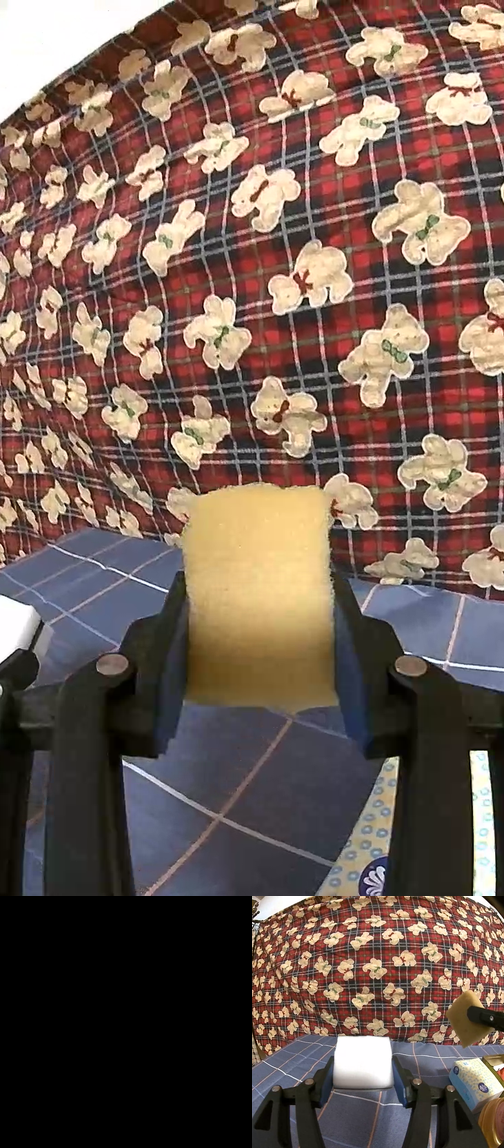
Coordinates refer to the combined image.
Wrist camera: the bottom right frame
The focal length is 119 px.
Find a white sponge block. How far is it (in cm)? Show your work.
Position in the image: (363, 1062)
Endpoints: (334, 1062), (391, 1062)
Size in pixels = 391 - 334 = 57 px
Actual size ~ 5.3 cm
Distance = focal length * actual size / size in pixels = 119 * 5.3 / 57 = 11.1 cm
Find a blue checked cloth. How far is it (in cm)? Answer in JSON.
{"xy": [289, 1070], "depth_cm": 25.2}
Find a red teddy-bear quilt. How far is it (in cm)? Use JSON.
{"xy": [376, 964], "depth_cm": 33.8}
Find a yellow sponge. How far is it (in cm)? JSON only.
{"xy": [462, 1016], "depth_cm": 11.6}
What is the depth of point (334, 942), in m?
0.334
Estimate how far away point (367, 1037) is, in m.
0.123
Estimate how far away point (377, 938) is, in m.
0.308
